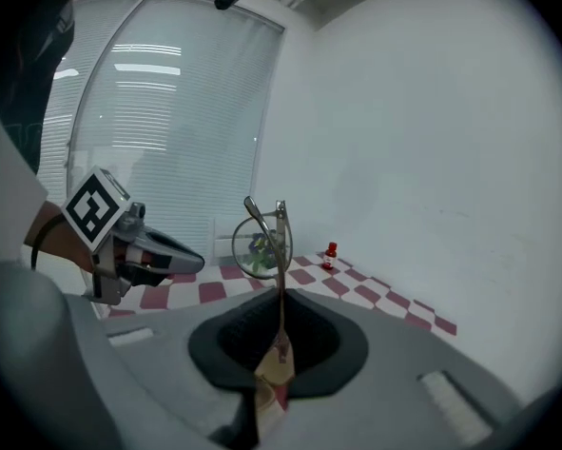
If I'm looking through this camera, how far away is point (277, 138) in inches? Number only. 31.8
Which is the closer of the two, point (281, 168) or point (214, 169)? point (214, 169)
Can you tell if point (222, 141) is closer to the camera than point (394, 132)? No.
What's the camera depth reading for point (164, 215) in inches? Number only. 25.2
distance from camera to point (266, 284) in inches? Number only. 15.4
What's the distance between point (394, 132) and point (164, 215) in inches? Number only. 43.9
